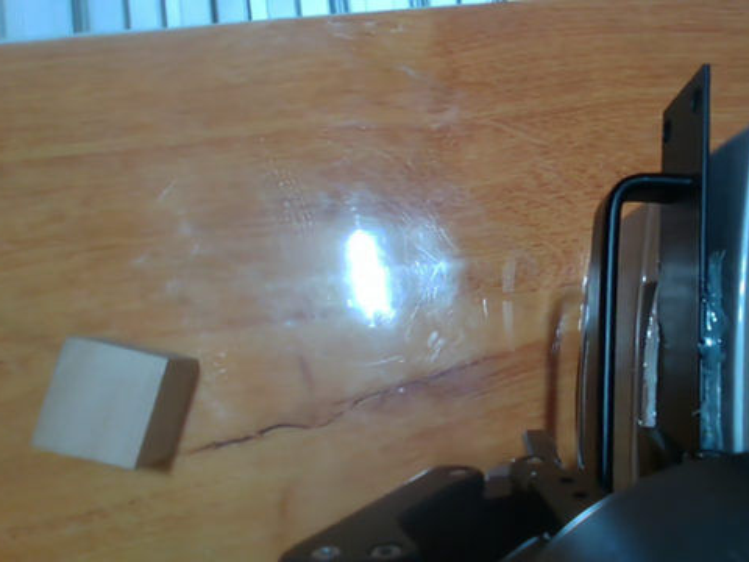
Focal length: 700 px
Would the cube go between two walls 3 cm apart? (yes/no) No
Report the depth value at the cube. 31.1 cm
